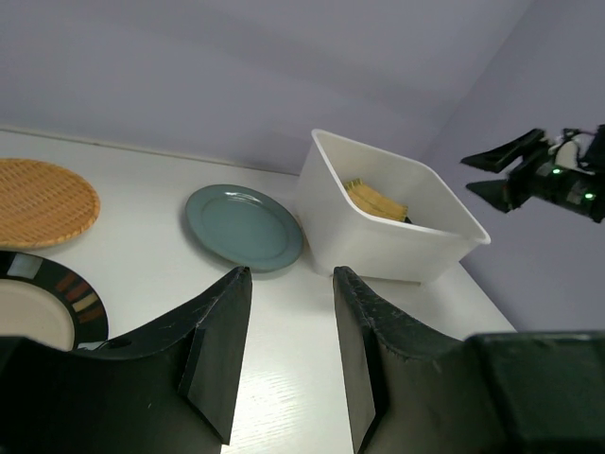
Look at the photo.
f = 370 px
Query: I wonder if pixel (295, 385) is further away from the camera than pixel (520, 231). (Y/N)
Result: N.
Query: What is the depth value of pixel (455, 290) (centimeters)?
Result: 83.8 cm.
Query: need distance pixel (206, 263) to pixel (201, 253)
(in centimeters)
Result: 2.1 cm.
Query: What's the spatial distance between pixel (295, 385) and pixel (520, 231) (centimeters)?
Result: 66.1 cm.
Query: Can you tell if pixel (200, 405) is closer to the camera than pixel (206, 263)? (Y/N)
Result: Y.
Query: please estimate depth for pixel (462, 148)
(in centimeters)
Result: 98.4 cm.
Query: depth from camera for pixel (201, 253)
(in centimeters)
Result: 58.6 cm.
